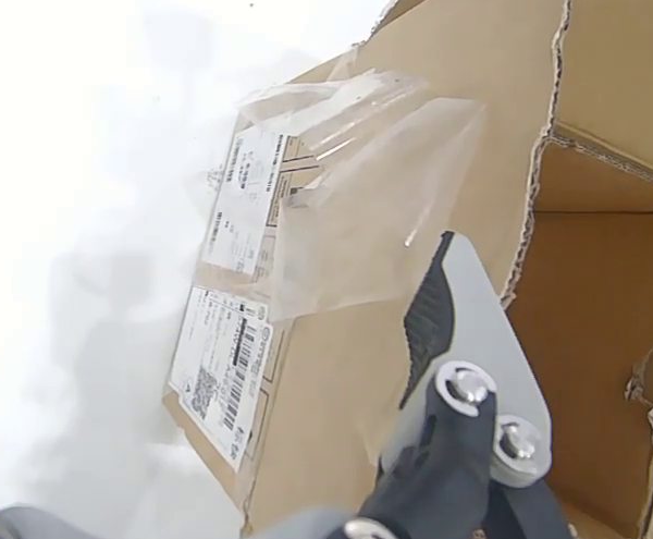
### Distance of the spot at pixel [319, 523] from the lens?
2.8in

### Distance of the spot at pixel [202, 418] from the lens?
12.5in

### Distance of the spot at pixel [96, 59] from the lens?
13.0in

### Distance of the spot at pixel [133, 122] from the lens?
13.8in

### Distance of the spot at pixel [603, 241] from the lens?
19.0in

